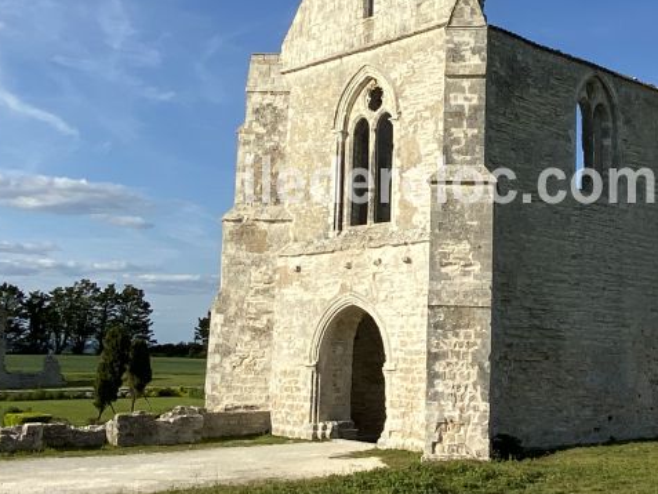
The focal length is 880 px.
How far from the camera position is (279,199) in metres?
20.6

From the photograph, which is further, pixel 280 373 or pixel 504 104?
pixel 280 373

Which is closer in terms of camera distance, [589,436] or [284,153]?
[589,436]

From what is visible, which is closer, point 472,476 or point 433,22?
point 472,476

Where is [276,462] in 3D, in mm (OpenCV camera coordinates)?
(-790, 3507, 15001)

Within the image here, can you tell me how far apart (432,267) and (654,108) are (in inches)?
303

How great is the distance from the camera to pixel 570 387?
55.3 ft

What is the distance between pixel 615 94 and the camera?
18490 mm

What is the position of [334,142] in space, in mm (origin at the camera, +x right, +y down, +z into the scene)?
(163, -2286, 19189)

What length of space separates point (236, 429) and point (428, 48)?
8.84 m

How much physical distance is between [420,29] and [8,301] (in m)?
60.3

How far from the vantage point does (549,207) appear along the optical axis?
17.0 m

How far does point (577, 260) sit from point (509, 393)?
3199 mm

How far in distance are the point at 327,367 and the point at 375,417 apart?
300cm

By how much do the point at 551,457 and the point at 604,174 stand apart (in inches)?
254

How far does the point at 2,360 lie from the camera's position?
4177 centimetres

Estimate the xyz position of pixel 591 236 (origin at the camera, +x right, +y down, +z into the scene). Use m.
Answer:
(5.42, -0.21, 17.64)

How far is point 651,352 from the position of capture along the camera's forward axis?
1850cm

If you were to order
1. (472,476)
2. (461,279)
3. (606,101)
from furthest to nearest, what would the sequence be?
1. (606,101)
2. (461,279)
3. (472,476)

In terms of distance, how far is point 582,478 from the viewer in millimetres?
12867

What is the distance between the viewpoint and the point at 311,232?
64.1ft

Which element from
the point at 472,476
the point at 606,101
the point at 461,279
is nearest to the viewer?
the point at 472,476

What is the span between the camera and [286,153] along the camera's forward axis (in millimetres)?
20586
